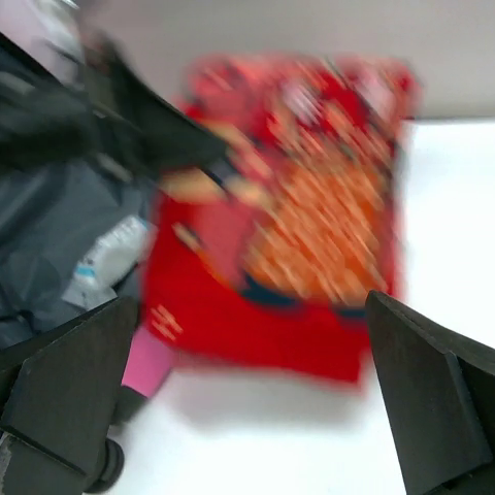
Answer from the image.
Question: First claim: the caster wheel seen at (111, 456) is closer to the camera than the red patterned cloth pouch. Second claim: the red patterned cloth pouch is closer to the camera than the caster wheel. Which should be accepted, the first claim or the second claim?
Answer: the second claim

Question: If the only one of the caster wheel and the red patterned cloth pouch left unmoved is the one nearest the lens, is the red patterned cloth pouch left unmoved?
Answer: yes

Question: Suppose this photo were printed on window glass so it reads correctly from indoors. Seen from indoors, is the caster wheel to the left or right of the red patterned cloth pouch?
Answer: left

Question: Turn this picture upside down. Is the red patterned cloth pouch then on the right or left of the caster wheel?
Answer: left

